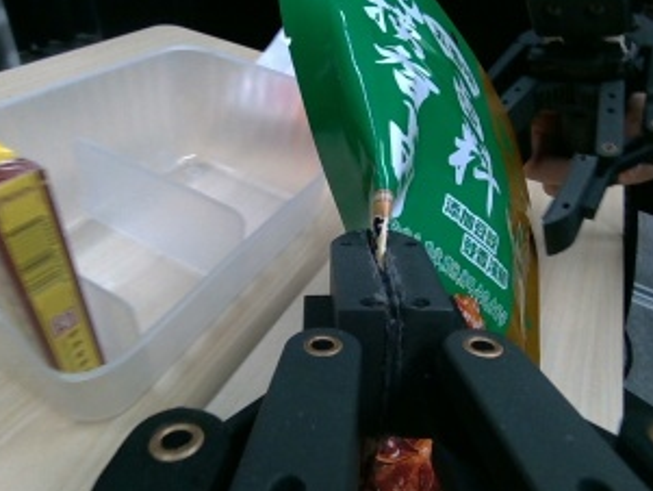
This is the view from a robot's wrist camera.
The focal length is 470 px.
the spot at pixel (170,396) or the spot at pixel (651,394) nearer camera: The spot at pixel (170,396).
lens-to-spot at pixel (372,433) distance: 8.4cm.
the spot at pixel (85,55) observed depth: 53.1cm.
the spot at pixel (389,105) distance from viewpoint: 12.1cm.
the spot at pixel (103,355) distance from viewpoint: 22.8cm.
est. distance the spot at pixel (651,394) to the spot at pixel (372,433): 128.2cm.
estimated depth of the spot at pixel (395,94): 12.5cm.
